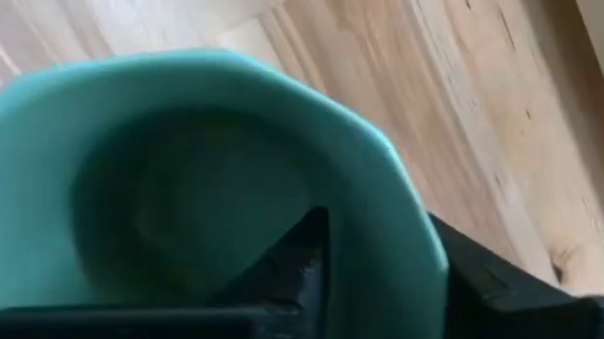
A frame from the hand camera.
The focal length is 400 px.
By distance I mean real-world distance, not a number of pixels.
range pixel column 162, row 46 to pixel column 14, row 204: 8.6 cm
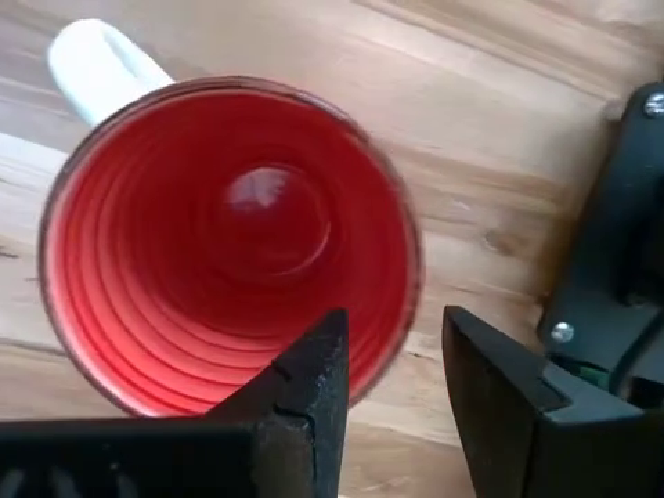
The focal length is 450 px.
range pixel column 468, row 388 to pixel column 26, row 311: 20.8 cm
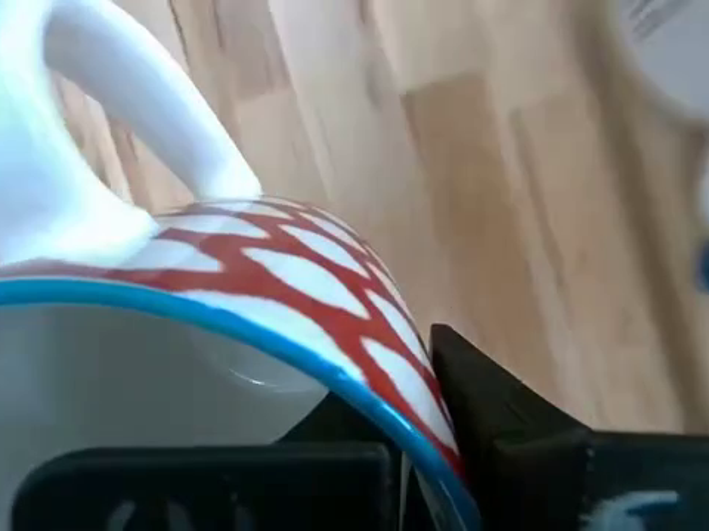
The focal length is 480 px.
range pixel column 14, row 98 to pixel column 225, row 499: 6.8 cm
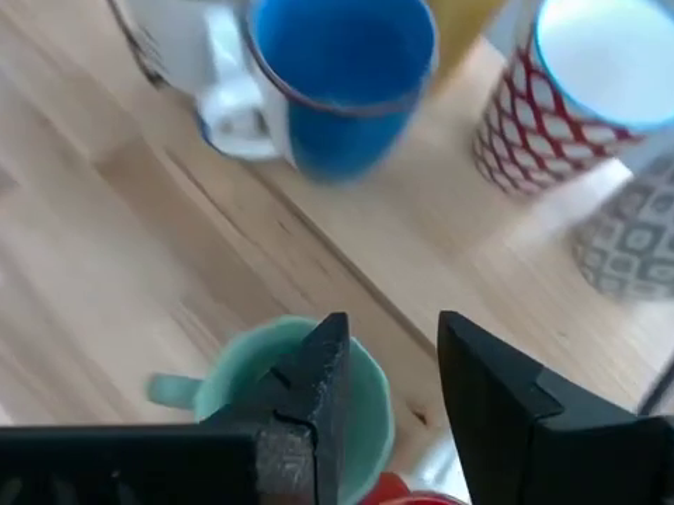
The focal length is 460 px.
range pixel column 152, row 257 to pixel column 245, row 138: 11.6 cm
